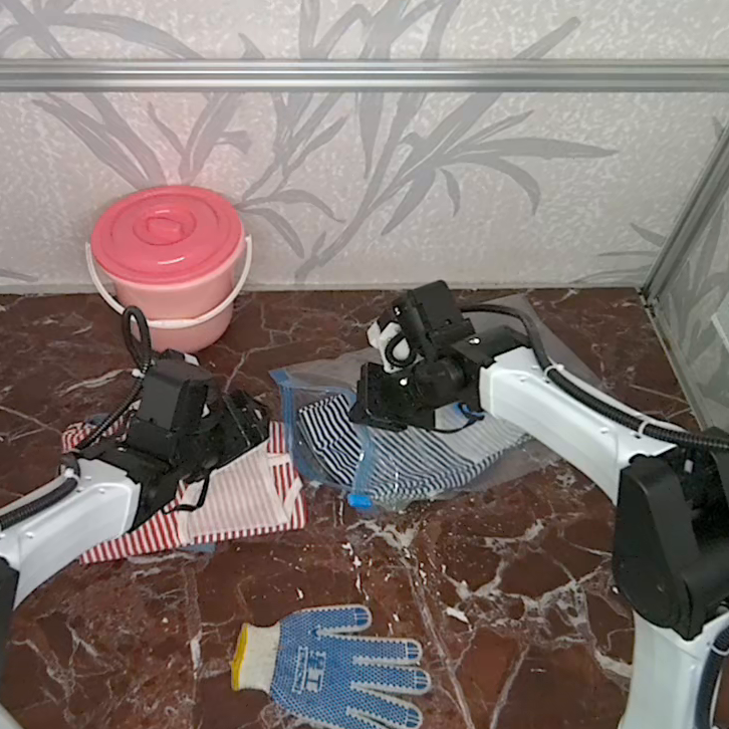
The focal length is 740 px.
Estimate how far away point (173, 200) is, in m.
1.11
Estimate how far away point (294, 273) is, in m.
1.25
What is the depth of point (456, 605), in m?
0.90
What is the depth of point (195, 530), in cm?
92.2
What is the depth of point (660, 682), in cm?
59.2
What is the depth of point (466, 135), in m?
1.06
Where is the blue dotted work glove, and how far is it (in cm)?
(315, 665), 84.6 cm
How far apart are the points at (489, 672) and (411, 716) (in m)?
0.11
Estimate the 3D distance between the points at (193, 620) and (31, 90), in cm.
72.2
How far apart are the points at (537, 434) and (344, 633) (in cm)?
37.6
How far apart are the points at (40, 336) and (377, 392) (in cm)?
59.5
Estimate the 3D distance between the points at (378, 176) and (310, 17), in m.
0.27
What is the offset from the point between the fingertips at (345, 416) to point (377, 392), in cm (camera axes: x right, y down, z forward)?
2.6, -3.5, -9.6
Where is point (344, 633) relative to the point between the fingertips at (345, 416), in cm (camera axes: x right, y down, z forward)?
-0.8, 25.0, -7.1
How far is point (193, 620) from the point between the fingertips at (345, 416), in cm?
31.0
